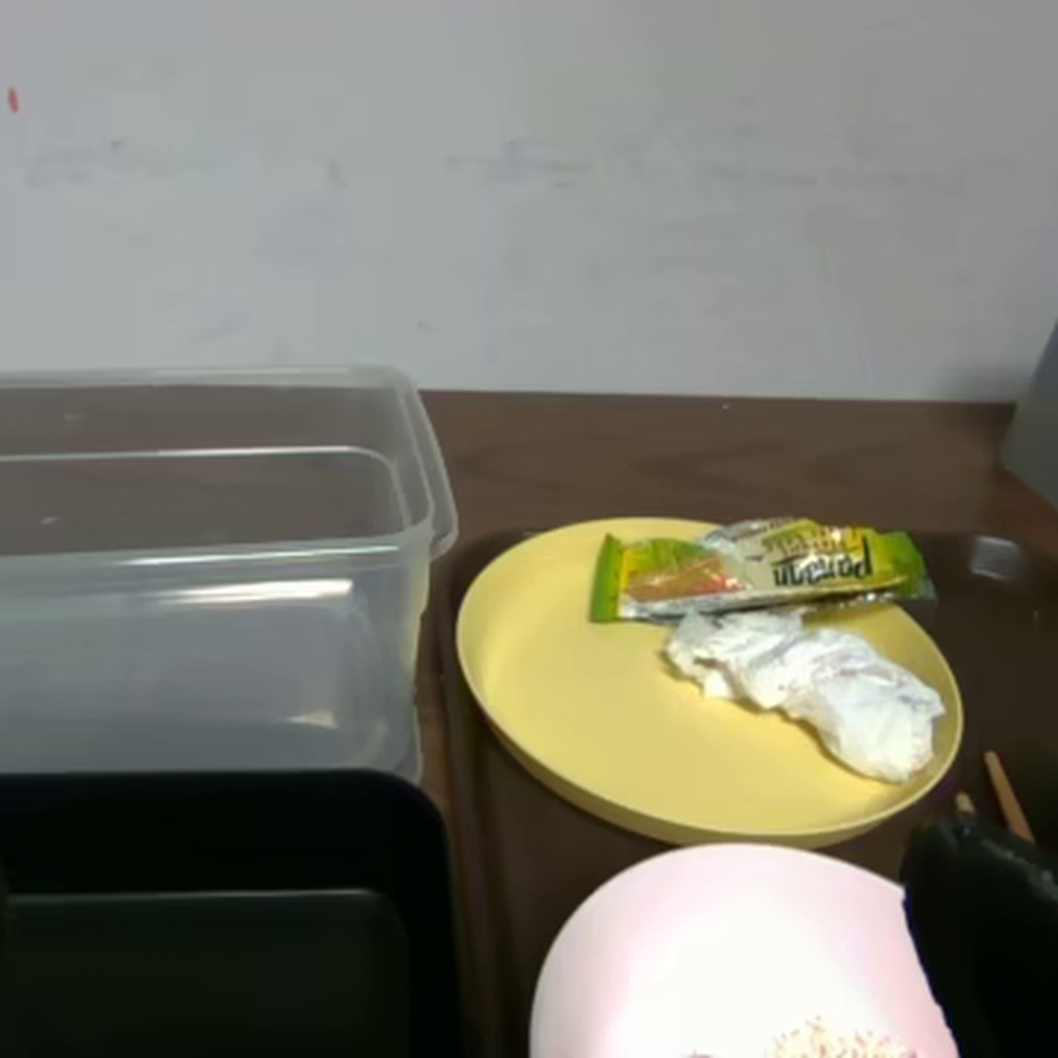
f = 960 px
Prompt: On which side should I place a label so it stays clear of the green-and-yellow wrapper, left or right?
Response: left

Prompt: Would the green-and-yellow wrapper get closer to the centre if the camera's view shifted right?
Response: yes

